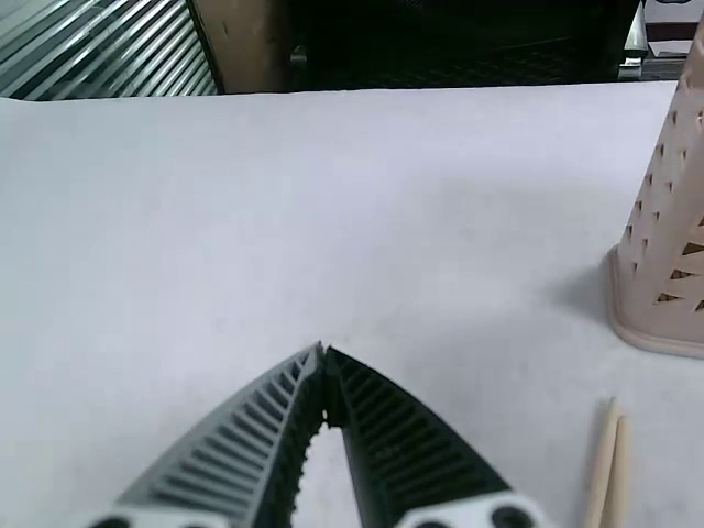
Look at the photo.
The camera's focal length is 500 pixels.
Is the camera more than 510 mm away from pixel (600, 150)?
no
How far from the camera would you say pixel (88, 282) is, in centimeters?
34.8 cm
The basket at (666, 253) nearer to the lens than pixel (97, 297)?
yes
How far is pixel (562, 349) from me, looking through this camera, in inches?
9.9 in
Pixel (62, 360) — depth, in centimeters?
30.2 cm
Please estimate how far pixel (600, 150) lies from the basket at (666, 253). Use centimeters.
16.6 cm
